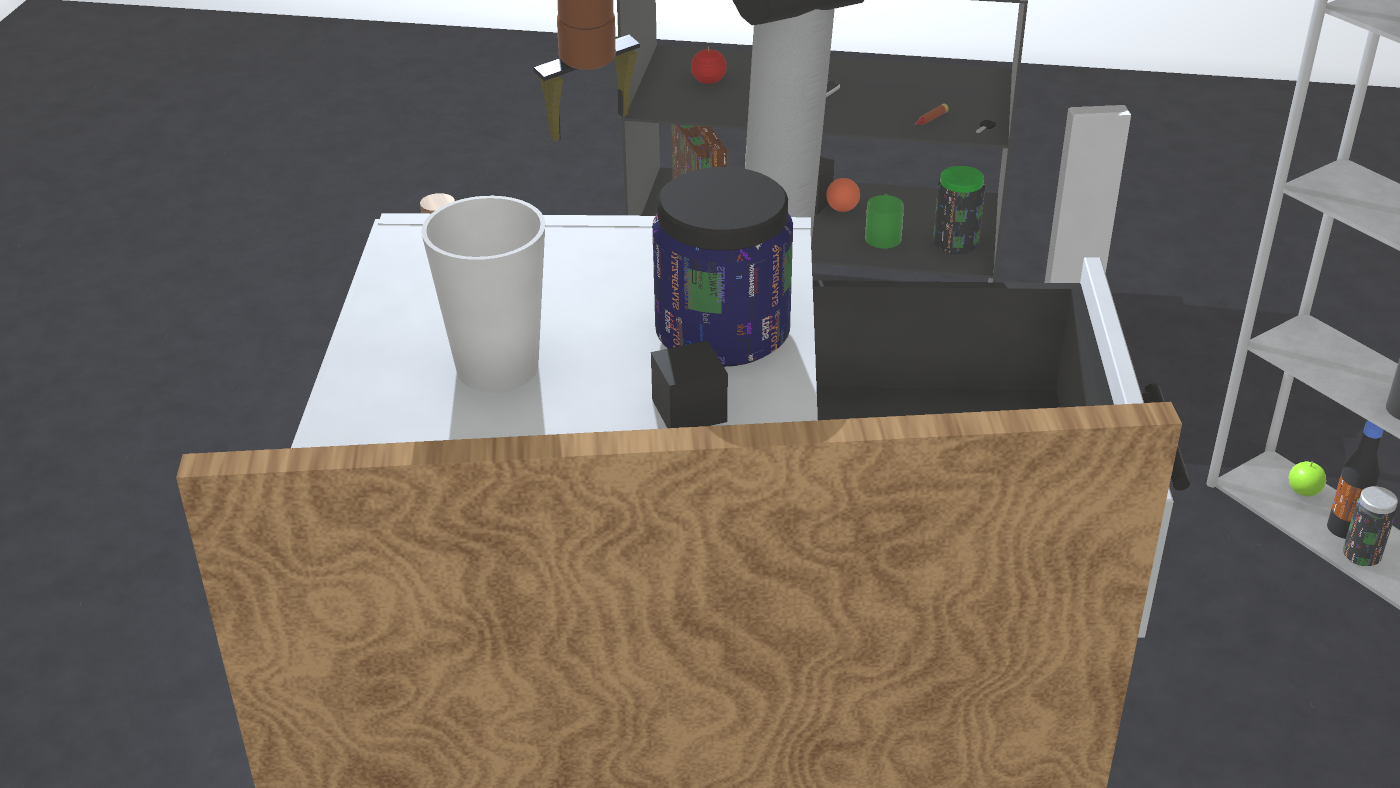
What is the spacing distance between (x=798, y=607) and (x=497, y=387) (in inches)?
9.28

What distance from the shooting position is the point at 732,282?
1.02 meters

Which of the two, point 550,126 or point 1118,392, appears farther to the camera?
point 550,126

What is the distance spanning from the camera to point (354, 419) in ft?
3.36

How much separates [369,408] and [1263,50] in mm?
3832

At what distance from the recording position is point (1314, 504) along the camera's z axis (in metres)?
3.01

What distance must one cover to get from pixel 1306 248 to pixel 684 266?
3.04m

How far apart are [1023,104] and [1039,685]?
345.4 cm

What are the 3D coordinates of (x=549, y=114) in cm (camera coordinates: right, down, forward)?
(-17.4, -32.4, 192.9)

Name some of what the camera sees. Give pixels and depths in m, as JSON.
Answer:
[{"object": "cup", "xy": [489, 287], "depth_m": 0.989}]

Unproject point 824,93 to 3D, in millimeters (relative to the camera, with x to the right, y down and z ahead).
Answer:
(108, -262, 1452)

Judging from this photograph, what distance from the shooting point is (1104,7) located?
436.1cm

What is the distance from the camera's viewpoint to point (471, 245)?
1.04 m

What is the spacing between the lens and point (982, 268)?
3149 millimetres

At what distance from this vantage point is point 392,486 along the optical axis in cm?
89.6

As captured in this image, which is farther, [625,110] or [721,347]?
[625,110]

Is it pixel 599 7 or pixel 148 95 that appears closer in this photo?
pixel 599 7

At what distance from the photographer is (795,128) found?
145.2cm
